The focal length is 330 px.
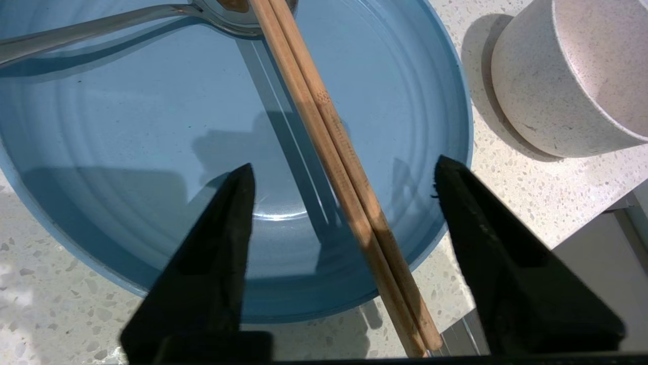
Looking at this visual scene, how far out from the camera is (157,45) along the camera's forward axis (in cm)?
14.2

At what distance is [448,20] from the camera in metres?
0.22

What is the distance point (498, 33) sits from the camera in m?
0.24

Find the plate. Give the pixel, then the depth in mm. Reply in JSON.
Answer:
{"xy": [126, 167], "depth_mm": 129}

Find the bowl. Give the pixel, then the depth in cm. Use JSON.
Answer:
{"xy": [571, 85], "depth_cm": 17.2}

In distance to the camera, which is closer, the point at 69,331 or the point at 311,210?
the point at 69,331

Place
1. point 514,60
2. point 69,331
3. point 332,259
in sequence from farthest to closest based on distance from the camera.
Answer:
point 514,60 > point 332,259 > point 69,331

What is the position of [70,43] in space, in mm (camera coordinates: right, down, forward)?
(-96, -55, 124)

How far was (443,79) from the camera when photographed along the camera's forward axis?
176 mm

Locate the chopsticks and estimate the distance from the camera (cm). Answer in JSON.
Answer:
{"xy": [350, 203], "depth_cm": 12.6}

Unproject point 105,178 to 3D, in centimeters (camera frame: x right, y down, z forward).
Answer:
(-8.4, -0.4, 12.4)

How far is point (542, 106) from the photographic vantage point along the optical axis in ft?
0.62

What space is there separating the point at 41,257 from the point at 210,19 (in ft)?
0.39

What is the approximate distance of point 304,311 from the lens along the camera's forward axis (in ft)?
0.42

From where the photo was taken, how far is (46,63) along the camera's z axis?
0.12m

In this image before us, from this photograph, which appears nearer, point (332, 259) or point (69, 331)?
point (69, 331)

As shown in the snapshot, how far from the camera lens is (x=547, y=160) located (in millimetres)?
223

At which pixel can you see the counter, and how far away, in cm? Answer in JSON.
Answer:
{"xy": [50, 314], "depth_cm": 11.1}

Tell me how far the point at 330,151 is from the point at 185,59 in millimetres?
79

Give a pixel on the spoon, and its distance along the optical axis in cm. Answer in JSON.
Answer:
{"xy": [101, 27], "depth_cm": 12.8}

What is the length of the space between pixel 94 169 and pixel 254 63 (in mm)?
81

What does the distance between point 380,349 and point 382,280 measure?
0.05 m
